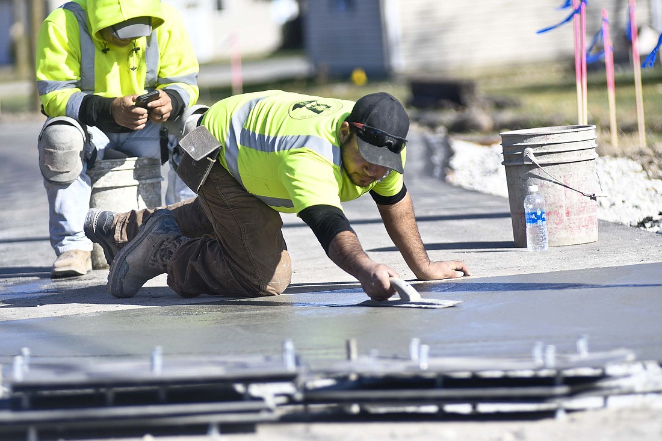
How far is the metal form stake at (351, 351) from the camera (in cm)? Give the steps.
Opposite edges: (350, 338), (352, 360)
Physical span ≈ 7.9 cm
Apparent span = sqrt((352 - 350)^2 + (360 - 338)^2) = 22 px
Focal length ≈ 1750 px
Depth = focal length * physical span / apparent span = 1750 * 7.9 / 22 = 628.4 cm
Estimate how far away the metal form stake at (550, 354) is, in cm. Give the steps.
Opposite edges: (550, 344), (550, 368)
Physical span ≈ 7.8 cm
Apparent span = 368 - 344 = 24 px
Depth = focal length * physical span / apparent span = 1750 * 7.8 / 24 = 568.8 cm
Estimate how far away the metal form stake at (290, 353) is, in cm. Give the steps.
Opposite edges: (289, 339), (289, 370)
Physical span ≈ 10.8 cm
Apparent span = 370 - 339 = 31 px
Depth = focal length * physical span / apparent span = 1750 * 10.8 / 31 = 609.7 cm
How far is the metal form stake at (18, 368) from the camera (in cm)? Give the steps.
Opposite edges: (18, 355), (18, 381)
Physical span ≈ 9.0 cm
Apparent span = 381 - 355 = 26 px
Depth = focal length * physical span / apparent span = 1750 * 9.0 / 26 = 605.8 cm
